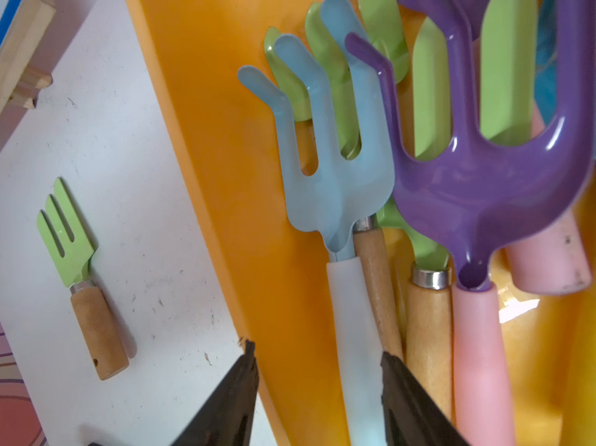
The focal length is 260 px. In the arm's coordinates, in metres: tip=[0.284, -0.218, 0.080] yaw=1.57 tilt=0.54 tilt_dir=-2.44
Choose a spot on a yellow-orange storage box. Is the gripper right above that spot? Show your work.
Yellow-orange storage box: pixel (226, 158)
Where the gripper would land: (333, 340)
Offset right in the image: about -0.048 m
Offset up in the image: about 0.078 m
Image right, in the arm's axes = (cos(yaw), sin(yaw)) = (cos(1.57), sin(1.57)) = (0.001, 1.000)
Image up, in the arm's axes = (-sin(yaw), cos(yaw)) = (-1.000, 0.001)
Move = offset right * image right + offset up * image up = -0.048 * (0.001, 1.000) + 0.078 * (-1.000, 0.001) = (-0.078, -0.048) m
New position = tip + move = (0.284, -0.218) + (-0.078, -0.048) = (0.206, -0.266) m
Length of the move = sqrt((-0.078)^2 + (-0.048)^2) = 0.092 m
Lined up (within 0.02 m)? 0.092 >= 0.02, so no
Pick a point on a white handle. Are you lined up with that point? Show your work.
White handle: pixel (361, 329)
Where the gripper would land: (333, 340)
Offset right in the image: about 0.012 m
Offset up in the image: about 0.007 m
Image right, in the arm's axes = (cos(yaw), sin(yaw)) = (cos(1.57), sin(1.57)) = (0.001, 1.000)
Image up, in the arm's axes = (-sin(yaw), cos(yaw)) = (-1.000, 0.001)
Move = offset right * image right + offset up * image up = 0.012 * (0.001, 1.000) + 0.007 * (-1.000, 0.001) = (-0.007, 0.012) m
New position = tip + move = (0.284, -0.218) + (-0.007, 0.012) = (0.277, -0.206) m
Length of the move = sqrt((-0.007)^2 + 0.012^2) = 0.014 m
Lined up (within 0.02 m)? 0.014 < 0.02, so yes
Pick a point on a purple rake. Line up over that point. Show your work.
Purple rake: pixel (484, 190)
Where the gripper would land: (333, 340)
Offset right in the image: about 0.058 m
Offset up in the image: about 0.063 m
Image right, in the arm's axes = (cos(yaw), sin(yaw)) = (cos(1.57), sin(1.57)) = (0.001, 1.000)
Image up, in the arm's axes = (-sin(yaw), cos(yaw)) = (-1.000, 0.001)
Move = offset right * image right + offset up * image up = 0.058 * (0.001, 1.000) + 0.063 * (-1.000, 0.001) = (-0.063, 0.058) m
New position = tip + move = (0.284, -0.218) + (-0.063, 0.058) = (0.221, -0.160) m
Length of the move = sqrt((-0.063)^2 + 0.058^2) = 0.086 m
Lined up before moving (within 0.02 m)? 0.086 >= 0.02, so no
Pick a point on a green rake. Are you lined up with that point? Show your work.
Green rake: pixel (67, 246)
Where the gripper would land: (333, 340)
Offset right in the image: about -0.296 m
Offset up in the image: about 0.020 m
Image right, in the arm's axes = (cos(yaw), sin(yaw)) = (cos(1.57), sin(1.57)) = (0.001, 1.000)
Image up, in the arm's axes = (-sin(yaw), cos(yaw)) = (-1.000, 0.001)
Move = offset right * image right + offset up * image up = -0.296 * (0.001, 1.000) + 0.020 * (-1.000, 0.001) = (-0.020, -0.296) m
New position = tip + move = (0.284, -0.218) + (-0.020, -0.296) = (0.264, -0.514) m
Length of the move = sqrt((-0.020)^2 + (-0.296)^2) = 0.297 m
Lined up (within 0.02 m)? 0.297 >= 0.02, so no
